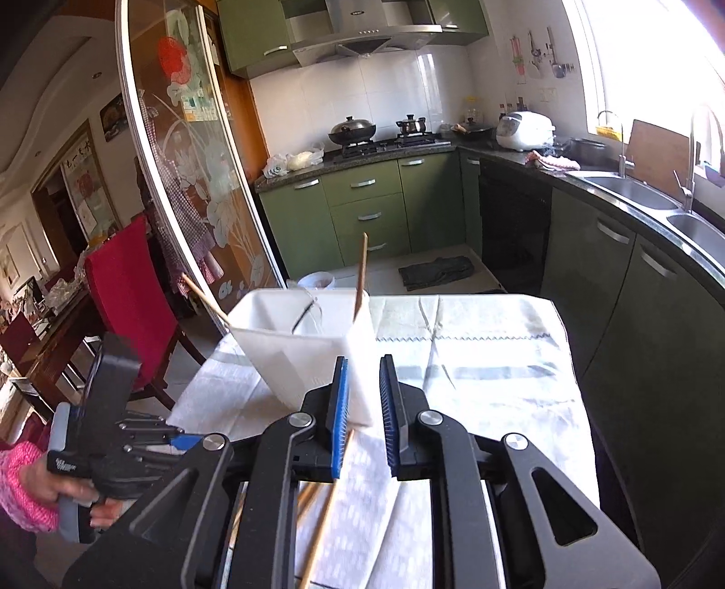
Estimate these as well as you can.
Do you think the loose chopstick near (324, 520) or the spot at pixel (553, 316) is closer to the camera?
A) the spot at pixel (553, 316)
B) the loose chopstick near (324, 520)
B
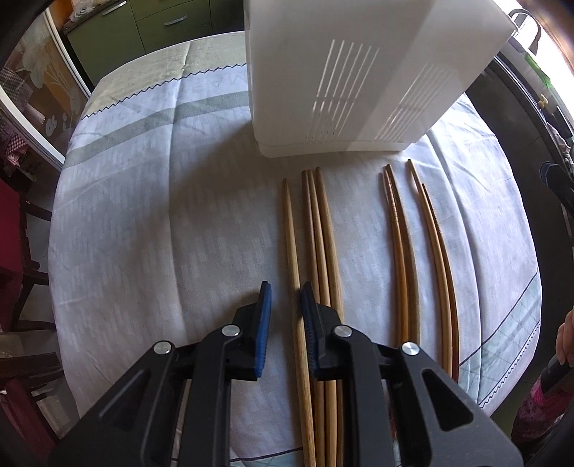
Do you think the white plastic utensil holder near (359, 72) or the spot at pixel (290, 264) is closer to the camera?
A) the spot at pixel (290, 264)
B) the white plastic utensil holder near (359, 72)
B
